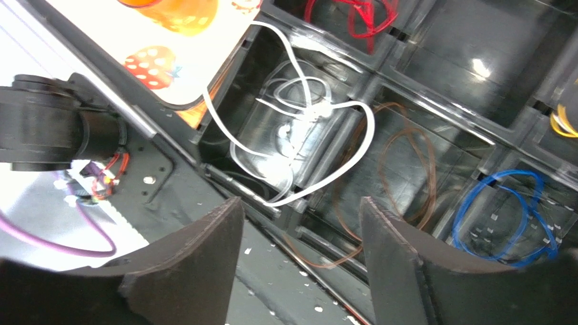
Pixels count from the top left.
How far forward of the tool tip is the glossy orange cup near [185, 15], along the tool axis, in centimetres?
=> Around 25.7 centimetres.
How far should the end effector advance along its axis to be level with the strawberry-print tray near [174, 61], in centimetres?
=> Around 26.8 centimetres.
Is the strawberry-print tray near [174, 61] leftward or rightward of the gripper?
=> Left.
How far is the glossy orange cup near [185, 15] displaced sideways from the gripper fingers, in centimetres?
=> Left by 12.6 centimetres.
